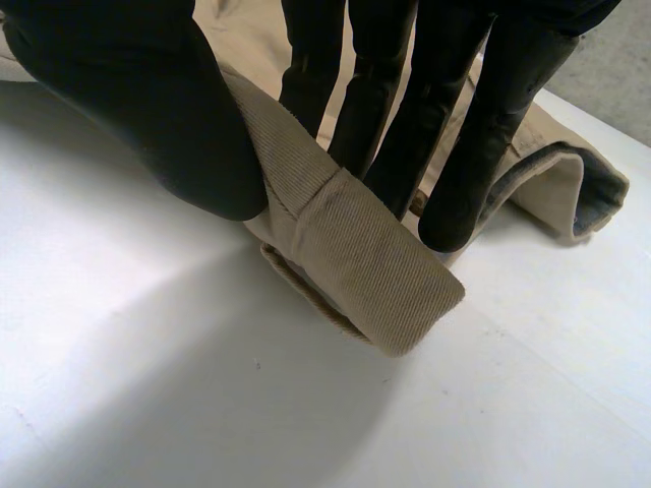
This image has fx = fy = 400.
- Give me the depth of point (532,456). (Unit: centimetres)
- Maybe 14.8 cm.
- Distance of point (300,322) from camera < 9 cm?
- no
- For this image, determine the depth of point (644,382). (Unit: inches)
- It's about 7.5 in away.
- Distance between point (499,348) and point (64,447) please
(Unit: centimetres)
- Estimated: 16.5 cm.
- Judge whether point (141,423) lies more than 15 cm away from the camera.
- no
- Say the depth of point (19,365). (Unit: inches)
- The camera is 4.7 in from point (19,365).
